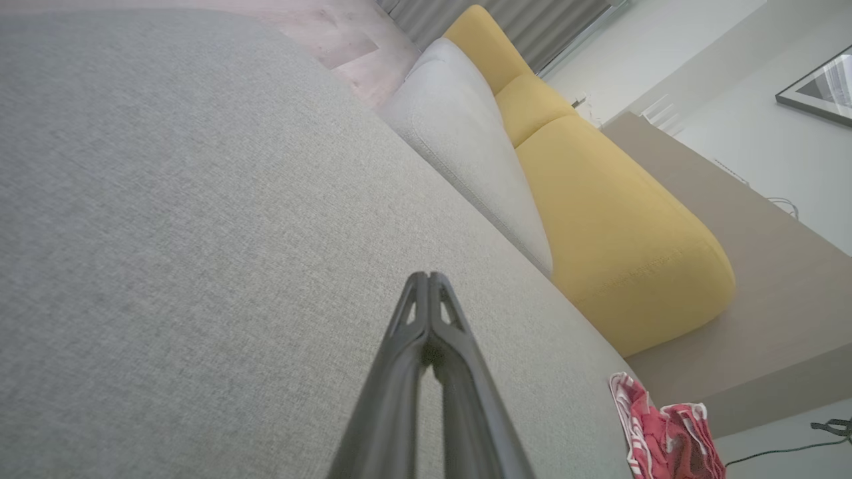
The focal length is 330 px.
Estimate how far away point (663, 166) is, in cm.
131.1
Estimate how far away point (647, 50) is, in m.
1.949
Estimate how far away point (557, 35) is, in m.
3.199
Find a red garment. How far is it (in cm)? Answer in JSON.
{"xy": [667, 433], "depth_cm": 41.4}
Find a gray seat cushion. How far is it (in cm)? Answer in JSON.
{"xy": [226, 213], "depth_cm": 18.7}
